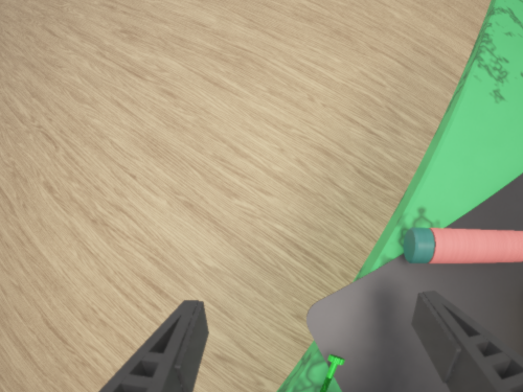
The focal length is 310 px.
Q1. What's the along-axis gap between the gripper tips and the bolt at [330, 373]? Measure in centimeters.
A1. 0.9cm

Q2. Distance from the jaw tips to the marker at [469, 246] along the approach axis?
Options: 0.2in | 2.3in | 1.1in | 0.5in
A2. 1.1in

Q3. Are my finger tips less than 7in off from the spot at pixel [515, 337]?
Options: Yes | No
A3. Yes

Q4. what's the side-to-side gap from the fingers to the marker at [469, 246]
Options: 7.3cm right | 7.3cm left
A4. 7.3cm right

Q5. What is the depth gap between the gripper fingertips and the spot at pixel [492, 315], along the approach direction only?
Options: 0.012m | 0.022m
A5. 0.022m

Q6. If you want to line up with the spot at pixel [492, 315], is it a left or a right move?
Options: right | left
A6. right

